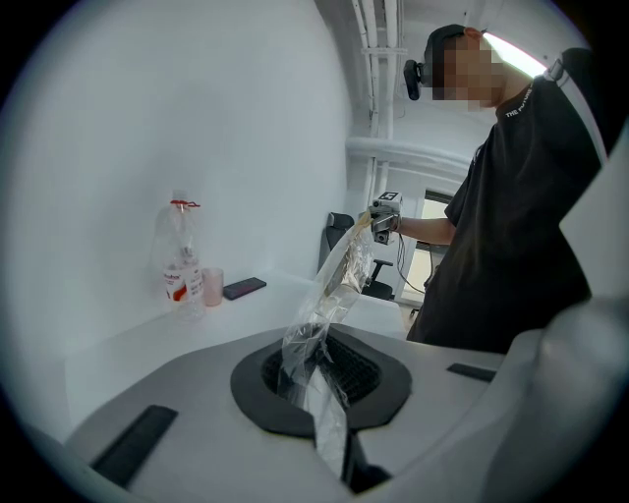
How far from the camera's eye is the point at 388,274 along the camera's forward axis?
2156 mm

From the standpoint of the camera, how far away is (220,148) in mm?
326

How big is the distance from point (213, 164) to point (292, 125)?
49.0cm

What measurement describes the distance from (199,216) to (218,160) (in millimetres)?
167

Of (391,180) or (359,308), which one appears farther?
(391,180)

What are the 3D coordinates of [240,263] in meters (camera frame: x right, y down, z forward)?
(-0.279, 0.044, 0.516)

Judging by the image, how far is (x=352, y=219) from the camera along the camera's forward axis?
1704mm

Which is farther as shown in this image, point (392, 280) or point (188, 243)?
point (392, 280)

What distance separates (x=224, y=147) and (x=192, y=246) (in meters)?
0.293

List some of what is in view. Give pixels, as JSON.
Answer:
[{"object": "plastic bag", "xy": [329, 314]}]

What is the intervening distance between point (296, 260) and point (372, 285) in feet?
3.297

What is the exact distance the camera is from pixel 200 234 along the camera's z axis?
1.135ft

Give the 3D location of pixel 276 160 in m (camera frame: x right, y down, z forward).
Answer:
(-0.167, -0.394, 0.569)

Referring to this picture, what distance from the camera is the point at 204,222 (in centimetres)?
35.0

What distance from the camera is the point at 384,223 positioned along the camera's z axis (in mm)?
372

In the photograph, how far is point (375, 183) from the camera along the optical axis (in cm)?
191.4

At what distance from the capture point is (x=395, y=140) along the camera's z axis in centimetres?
139.5

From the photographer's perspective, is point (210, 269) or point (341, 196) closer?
point (210, 269)
